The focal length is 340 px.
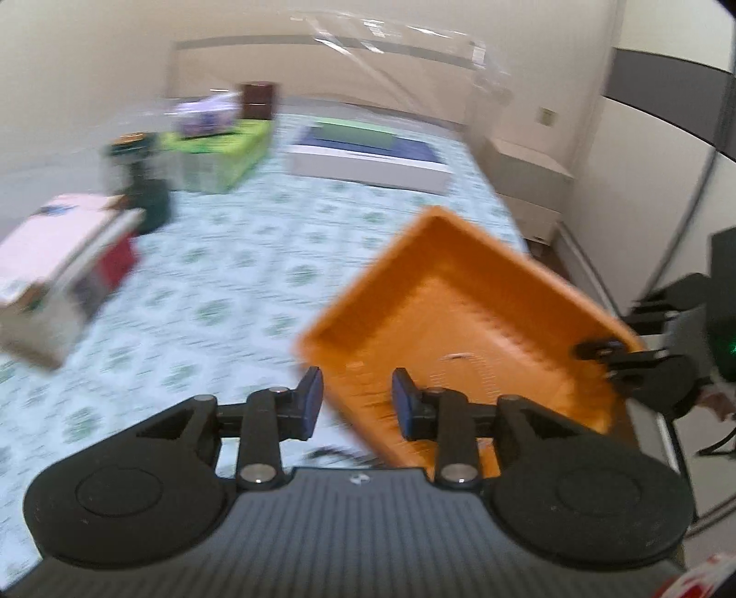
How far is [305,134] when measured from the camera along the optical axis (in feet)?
2.609

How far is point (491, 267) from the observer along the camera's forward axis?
0.324m

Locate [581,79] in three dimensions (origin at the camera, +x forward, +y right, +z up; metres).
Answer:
(1.231, 1.141, 1.096)

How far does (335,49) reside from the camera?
1301 mm

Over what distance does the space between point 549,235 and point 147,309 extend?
1.675 metres

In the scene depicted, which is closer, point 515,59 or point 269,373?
point 269,373

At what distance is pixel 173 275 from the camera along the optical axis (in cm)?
42.2

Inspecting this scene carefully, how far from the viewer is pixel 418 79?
134.6 centimetres

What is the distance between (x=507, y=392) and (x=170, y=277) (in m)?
0.434

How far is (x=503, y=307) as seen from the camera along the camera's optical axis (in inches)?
13.12

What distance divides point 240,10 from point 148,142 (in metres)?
1.425

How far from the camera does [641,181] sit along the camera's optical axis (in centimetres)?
99.5

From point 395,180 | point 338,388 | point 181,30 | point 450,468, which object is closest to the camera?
point 450,468

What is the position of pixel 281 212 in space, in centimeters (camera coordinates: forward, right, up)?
(56.8, -13.4, 13.7)

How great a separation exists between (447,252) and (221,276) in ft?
0.946

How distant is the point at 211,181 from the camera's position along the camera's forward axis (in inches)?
23.51

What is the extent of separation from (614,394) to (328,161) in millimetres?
645

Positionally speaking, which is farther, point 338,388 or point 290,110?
point 290,110

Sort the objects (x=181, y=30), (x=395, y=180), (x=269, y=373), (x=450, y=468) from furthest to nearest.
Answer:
(x=181, y=30) > (x=395, y=180) > (x=269, y=373) > (x=450, y=468)

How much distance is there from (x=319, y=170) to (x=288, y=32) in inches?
46.02

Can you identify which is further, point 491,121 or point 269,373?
point 491,121

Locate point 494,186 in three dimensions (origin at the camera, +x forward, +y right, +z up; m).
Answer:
(1.396, 0.600, 0.469)

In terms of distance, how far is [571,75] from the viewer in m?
1.233
